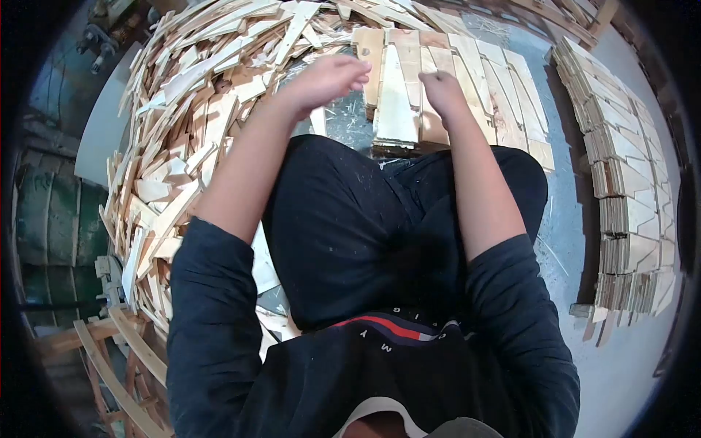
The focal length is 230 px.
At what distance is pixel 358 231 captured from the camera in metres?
0.303

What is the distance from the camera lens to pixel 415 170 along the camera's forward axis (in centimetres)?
41.7

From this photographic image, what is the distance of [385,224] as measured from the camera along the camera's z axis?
13.57 inches

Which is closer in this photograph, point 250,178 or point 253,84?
point 250,178

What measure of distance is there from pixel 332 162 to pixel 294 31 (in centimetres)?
70.9

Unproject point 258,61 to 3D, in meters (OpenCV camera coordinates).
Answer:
(-0.347, -0.584, 0.615)

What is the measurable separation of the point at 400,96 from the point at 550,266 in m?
0.666

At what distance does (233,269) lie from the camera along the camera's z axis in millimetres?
218

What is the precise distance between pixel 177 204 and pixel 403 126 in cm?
55.9

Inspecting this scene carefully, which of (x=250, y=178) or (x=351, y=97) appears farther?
(x=351, y=97)

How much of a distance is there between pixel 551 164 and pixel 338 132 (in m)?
0.638

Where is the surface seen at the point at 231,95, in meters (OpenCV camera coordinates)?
(-0.391, -0.402, 0.562)

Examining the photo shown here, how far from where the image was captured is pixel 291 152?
266 millimetres

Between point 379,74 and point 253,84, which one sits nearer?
point 379,74

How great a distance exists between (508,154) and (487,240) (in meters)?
0.153

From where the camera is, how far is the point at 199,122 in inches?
20.87

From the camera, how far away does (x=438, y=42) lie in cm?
49.3

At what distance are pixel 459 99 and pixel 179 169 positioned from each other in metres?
0.679

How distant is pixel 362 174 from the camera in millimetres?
310

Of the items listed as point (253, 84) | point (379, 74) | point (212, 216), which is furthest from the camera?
point (253, 84)

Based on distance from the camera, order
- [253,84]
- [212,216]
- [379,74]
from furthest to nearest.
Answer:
1. [253,84]
2. [379,74]
3. [212,216]

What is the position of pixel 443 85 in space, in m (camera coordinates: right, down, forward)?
(0.138, -0.206, 0.279)

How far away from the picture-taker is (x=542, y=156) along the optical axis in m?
0.427
